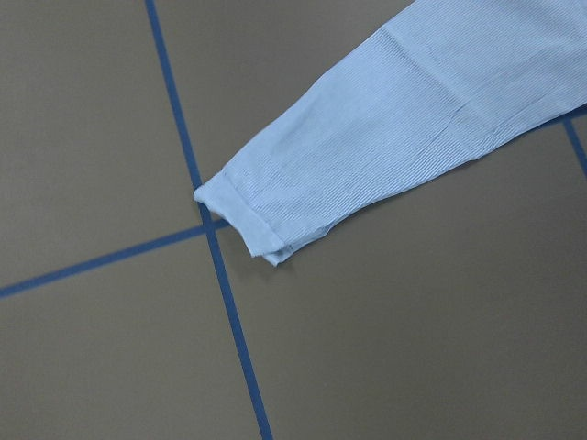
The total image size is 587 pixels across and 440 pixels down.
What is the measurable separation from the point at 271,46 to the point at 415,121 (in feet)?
0.596

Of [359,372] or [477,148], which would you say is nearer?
[359,372]

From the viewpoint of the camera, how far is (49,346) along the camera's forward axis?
425 mm

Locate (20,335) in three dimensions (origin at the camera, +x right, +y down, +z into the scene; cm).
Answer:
(-27.5, 11.3, 42.7)

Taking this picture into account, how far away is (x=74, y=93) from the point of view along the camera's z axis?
47.0 cm

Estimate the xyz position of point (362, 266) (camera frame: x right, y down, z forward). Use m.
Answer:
(0.070, 0.045, 0.436)

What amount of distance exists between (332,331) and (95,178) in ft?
0.969

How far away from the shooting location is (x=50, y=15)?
0.486 metres

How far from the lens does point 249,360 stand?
0.421 m

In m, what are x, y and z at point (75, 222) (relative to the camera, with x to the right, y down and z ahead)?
(-0.228, 0.000, 0.446)

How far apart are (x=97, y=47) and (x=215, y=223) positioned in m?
0.244

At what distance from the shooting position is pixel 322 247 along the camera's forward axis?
44.1 cm

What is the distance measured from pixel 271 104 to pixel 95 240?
0.234 metres

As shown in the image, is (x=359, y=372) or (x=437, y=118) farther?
(x=437, y=118)

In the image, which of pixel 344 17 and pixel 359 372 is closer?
pixel 359 372

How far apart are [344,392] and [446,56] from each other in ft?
1.231

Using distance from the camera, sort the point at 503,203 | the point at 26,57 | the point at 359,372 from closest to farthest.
the point at 359,372
the point at 503,203
the point at 26,57

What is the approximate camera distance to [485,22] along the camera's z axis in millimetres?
481

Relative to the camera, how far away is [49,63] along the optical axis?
47.6cm

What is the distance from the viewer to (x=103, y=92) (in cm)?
47.1

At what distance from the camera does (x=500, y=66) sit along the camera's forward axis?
471 mm

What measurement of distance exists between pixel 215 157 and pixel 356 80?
175 mm

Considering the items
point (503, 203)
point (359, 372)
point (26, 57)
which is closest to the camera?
point (359, 372)
